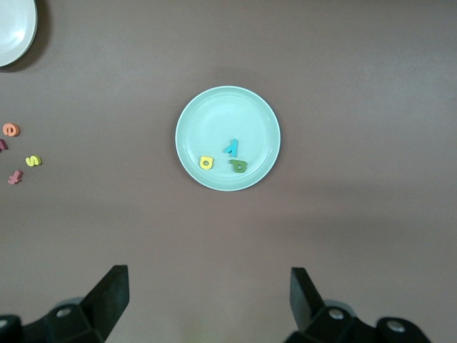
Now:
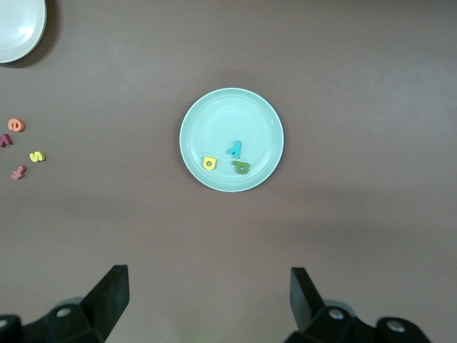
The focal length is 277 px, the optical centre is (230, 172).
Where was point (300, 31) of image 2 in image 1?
[294, 26]
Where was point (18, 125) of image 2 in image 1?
[13, 130]
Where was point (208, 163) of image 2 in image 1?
[205, 162]
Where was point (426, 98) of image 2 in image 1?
[424, 90]
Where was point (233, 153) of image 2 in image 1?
[229, 152]
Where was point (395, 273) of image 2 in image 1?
[397, 268]
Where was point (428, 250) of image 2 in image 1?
[429, 244]
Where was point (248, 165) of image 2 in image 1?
[246, 163]
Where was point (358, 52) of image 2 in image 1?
[353, 46]
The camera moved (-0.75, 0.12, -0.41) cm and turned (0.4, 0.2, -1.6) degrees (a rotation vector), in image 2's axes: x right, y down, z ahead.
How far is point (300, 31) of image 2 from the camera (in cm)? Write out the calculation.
In image 1: (294, 26)
Lens distortion: small
With the camera's turn undone = (294, 26) rotated by (-0.4, -0.2, 1.6) degrees = (297, 30)
Parallax in x = 297 − 300 = -3 px, too small to triangulate
Estimated depth ≈ 51.2 cm
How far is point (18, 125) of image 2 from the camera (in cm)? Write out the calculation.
In image 1: (13, 130)
Lens distortion: small
With the camera's turn undone = (13, 130) rotated by (-0.4, -0.2, 1.6) degrees = (13, 126)
Parallax in x = 13 − 18 = -5 px, too small to triangulate
Estimated depth ≈ 55.3 cm
